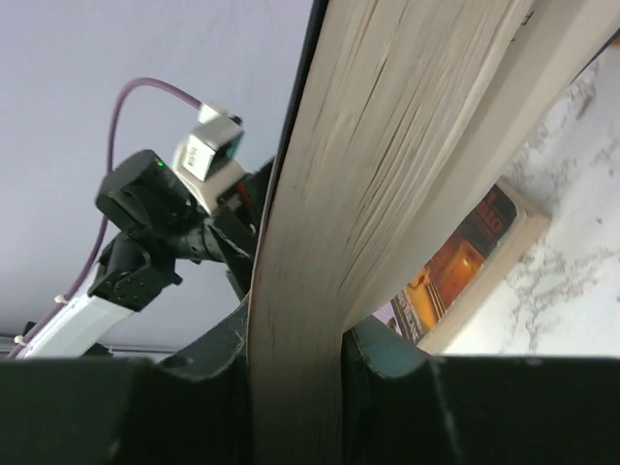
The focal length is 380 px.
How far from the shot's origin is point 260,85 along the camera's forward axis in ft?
2.316

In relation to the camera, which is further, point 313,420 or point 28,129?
point 28,129

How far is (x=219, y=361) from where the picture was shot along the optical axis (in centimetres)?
7.2

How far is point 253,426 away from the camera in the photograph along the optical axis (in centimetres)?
8.4

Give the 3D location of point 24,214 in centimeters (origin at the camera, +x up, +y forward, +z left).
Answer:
(3.5, 69.7, 52.7)

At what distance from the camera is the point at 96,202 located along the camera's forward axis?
34.1 cm

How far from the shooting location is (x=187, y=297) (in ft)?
2.894

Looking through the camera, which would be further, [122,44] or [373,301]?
[122,44]

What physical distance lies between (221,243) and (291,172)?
0.222m

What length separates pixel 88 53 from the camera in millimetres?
610

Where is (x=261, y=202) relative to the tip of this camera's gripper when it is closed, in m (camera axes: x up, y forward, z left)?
(0.048, 0.188, 0.040)

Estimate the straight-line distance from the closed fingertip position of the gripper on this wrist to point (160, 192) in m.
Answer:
0.239

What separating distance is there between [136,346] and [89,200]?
1.256 ft

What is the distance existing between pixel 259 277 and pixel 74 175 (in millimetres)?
742

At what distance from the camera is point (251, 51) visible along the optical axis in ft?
2.215

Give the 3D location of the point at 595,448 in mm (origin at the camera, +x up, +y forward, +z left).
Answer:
(-17, 29, -22)

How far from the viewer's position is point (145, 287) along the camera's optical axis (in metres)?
0.389

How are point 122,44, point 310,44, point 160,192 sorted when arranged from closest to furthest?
point 310,44 → point 160,192 → point 122,44

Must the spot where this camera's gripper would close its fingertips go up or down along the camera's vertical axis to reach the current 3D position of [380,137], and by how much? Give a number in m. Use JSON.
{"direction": "up", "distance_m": 0.041}

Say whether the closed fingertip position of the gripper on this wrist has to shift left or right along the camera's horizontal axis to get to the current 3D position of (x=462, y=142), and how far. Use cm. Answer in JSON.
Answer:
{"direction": "right", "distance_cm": 3.6}

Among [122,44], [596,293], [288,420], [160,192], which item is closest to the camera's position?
[288,420]

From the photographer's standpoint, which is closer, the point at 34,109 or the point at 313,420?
the point at 313,420

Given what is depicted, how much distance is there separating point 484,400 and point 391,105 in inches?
2.33

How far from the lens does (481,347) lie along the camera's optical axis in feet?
1.215

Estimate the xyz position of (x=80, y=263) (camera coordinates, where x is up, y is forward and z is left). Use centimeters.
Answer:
(-6.1, 77.1, 46.6)

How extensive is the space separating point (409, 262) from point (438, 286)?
32.7cm
